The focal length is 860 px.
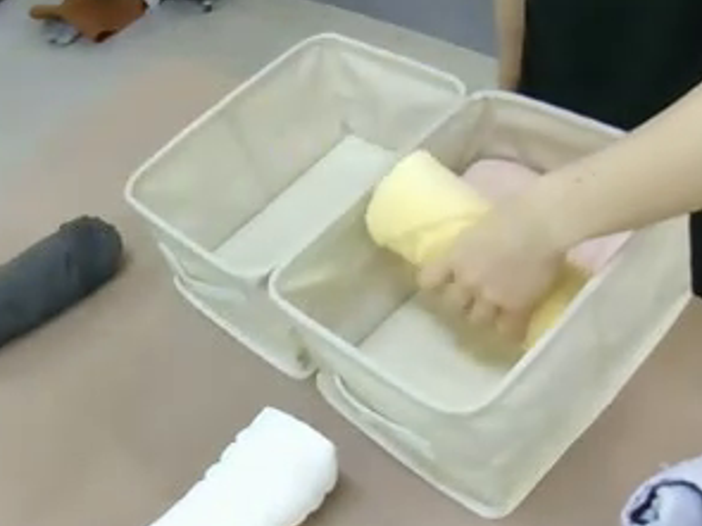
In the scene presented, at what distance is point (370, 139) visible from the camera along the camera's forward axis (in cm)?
95.0

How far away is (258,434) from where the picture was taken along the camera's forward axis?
2.161 ft

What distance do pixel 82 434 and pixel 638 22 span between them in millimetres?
642

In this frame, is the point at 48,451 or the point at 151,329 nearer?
the point at 48,451

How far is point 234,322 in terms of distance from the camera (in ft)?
2.632

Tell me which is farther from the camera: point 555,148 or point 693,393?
point 555,148

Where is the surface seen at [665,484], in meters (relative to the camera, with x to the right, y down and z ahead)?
(0.169, 0.113, 0.430)

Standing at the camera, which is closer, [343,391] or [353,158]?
[343,391]

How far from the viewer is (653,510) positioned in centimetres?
42.7

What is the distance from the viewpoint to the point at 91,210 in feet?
3.385

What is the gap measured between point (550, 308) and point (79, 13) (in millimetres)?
3269

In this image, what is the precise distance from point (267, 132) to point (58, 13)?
301.4 centimetres

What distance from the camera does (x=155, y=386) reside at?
813 millimetres

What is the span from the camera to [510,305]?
2.041 feet

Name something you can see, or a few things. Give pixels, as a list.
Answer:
- pink towel (596, 251)

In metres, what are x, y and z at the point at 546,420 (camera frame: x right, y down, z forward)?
(0.141, 0.110, 0.603)

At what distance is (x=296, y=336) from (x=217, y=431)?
0.130m

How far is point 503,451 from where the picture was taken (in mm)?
581
